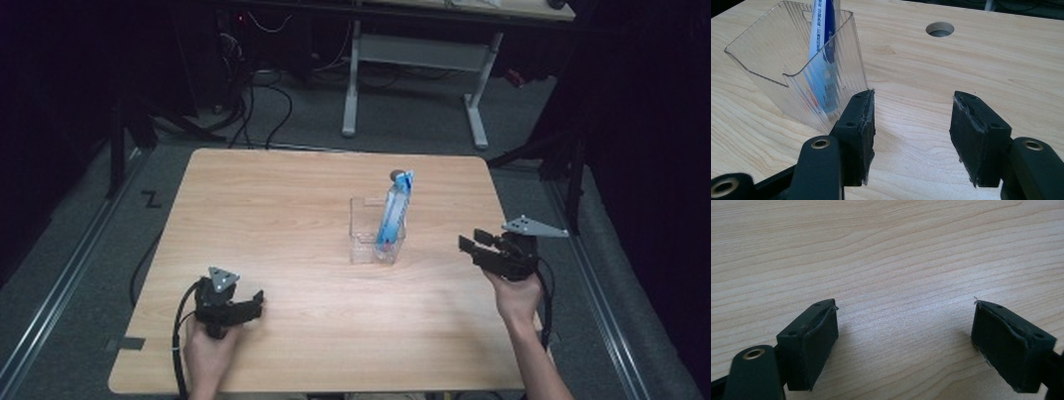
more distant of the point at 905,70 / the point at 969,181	The point at 905,70.
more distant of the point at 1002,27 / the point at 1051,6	The point at 1051,6.
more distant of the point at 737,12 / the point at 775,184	The point at 737,12.
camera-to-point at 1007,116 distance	24.3 cm.
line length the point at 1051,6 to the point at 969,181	184.0 cm.
